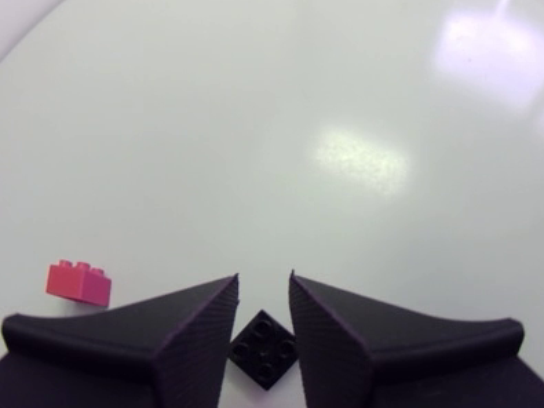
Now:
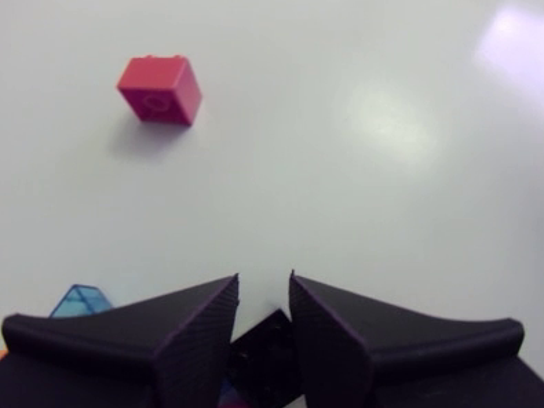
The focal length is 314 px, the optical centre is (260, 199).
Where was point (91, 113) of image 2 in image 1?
[41, 289]
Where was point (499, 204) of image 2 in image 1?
hidden
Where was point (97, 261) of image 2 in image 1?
hidden
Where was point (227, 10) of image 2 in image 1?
[123, 180]
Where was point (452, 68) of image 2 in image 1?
[328, 199]
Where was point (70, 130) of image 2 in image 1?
[31, 302]
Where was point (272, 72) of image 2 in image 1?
[158, 250]
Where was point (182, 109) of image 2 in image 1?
[95, 301]
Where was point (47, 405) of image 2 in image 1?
on the gripper
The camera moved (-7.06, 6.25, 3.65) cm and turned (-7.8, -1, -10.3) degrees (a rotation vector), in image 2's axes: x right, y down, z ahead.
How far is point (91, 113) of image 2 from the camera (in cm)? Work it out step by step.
Match in image 1: (41, 289)
Lens distortion: too large to triangulate
Depth by eye ≈ 16.1 cm
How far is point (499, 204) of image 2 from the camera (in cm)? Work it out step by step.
Match in image 1: hidden, so can't triangulate
Depth by eye ≈ 12.7 cm
